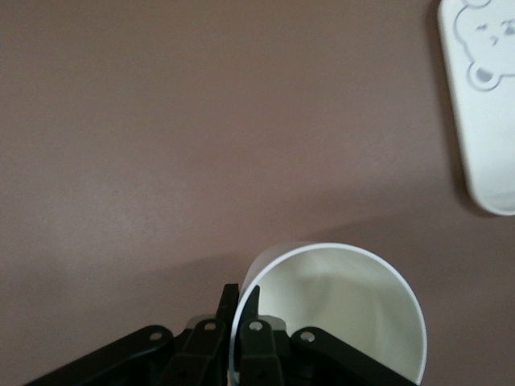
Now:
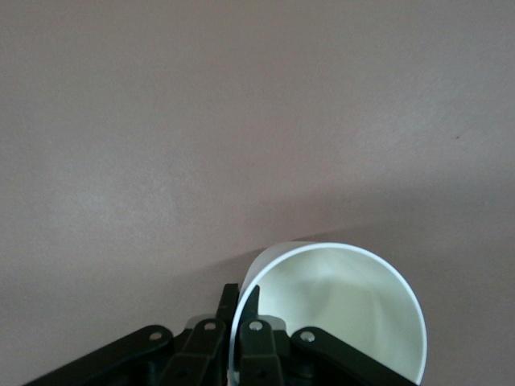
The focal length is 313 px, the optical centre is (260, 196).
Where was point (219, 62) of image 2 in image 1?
[194, 190]
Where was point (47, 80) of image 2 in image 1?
[64, 200]
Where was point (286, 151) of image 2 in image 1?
[244, 259]
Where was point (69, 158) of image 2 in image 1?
[79, 260]
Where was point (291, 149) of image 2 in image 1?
[247, 258]
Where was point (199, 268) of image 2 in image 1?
hidden
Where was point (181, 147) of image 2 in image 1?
[164, 254]
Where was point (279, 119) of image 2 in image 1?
[239, 235]
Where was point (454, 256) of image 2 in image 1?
hidden
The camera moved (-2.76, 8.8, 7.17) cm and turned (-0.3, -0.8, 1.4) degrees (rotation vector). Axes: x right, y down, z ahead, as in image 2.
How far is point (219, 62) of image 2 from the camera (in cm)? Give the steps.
Match in image 1: (194, 190)
Lens distortion: small
Without the rotation = (194, 190) rotated by (0.3, 0.8, -1.4) degrees = (198, 190)
Disparity in y = 190 - 62 = 128 px
Pixels from centre = 190 - 196 = -6 px
Depth = (focal length * move down - pixels from centre * move ahead) / disparity = (313 * 8.8 - (-6) * 7.17) / 128 = (2754.4 - (-43.02)) / 128 = 2797.42 / 128 = 21.9 cm
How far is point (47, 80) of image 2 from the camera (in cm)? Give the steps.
Match in image 1: (64, 200)
Lens distortion: small
Without the rotation = (64, 200) rotated by (0.3, 0.8, -1.4) degrees = (70, 203)
Disparity in y = 203 - 80 = 123 px
Pixels from centre = 203 - 196 = 7 px
Depth = (focal length * move down - pixels from centre * move ahead) / disparity = (313 * 8.8 - 7 * 7.17) / 123 = (2754.4 - 50.19) / 123 = 2704.21 / 123 = 22.0 cm
